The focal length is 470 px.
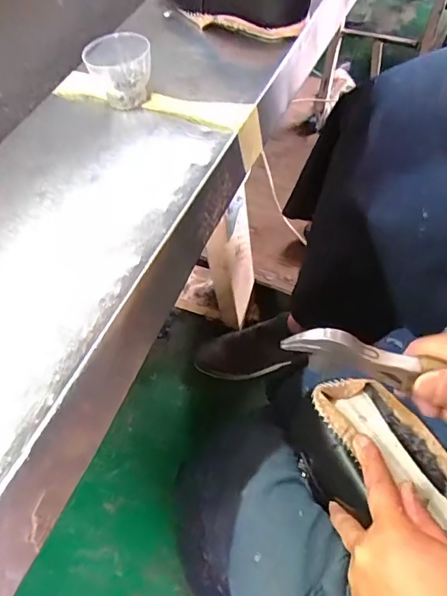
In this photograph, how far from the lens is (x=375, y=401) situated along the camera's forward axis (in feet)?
1.391

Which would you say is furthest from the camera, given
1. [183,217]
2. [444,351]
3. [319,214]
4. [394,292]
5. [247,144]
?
[319,214]

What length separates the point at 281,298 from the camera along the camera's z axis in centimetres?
102.3

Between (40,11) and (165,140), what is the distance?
46.4 cm

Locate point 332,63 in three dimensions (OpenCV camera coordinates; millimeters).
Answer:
(286, -616, 1245)

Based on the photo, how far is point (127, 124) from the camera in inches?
18.50

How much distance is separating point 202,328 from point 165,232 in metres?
0.685

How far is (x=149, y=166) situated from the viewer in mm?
434

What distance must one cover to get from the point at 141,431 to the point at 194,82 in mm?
730

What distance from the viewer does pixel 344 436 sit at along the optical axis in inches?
15.55

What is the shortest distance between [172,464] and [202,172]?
26.89 inches

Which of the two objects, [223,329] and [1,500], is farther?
[223,329]

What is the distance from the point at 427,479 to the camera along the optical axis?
38.4cm

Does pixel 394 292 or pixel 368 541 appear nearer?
pixel 368 541

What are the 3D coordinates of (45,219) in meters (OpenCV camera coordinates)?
(-0.154, -0.068, 0.408)

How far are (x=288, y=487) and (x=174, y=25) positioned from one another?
54.3cm

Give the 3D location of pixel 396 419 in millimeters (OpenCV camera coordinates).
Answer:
(151, 106, 415)

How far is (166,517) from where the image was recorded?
872 mm

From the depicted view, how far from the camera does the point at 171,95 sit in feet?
1.591

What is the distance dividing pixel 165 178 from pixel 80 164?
0.276 ft

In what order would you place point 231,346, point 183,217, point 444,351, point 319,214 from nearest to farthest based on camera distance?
point 444,351, point 183,217, point 319,214, point 231,346

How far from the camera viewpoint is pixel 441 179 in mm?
593

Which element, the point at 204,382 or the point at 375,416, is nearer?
the point at 375,416
